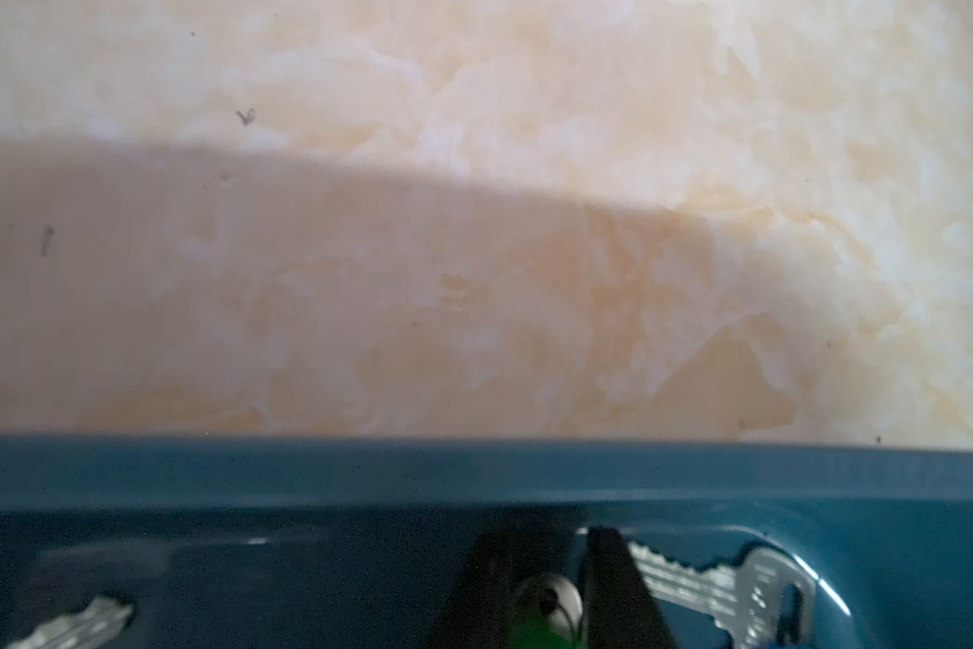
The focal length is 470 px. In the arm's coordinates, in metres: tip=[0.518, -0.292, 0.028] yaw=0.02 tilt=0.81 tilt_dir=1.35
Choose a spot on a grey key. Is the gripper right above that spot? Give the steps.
Grey key: at (734, 593)
Going straight down, the gripper lands at: (536, 546)
Error right in the picture ~ 0.048 m
Error up in the picture ~ -0.011 m
Picture right, in the arm's axes = (cos(yaw), sin(yaw)) = (cos(0.02), sin(0.02)) = (1.000, 0.020)
Picture up, in the arm's axes = (-sin(yaw), cos(yaw)) = (-0.020, 1.000)
Move = error right * picture right + error up * picture up = 0.048 * (1.000, 0.020) + (-0.011) * (-0.020, 1.000) = (0.048, -0.010) m
Target = tip + move = (0.518, -0.292) + (0.048, -0.010) = (0.566, -0.302) m
Length of the move = sqrt(0.048**2 + (-0.010)**2) = 0.049 m
Lined up (within 0.02 m)? 0.049 >= 0.02, so no
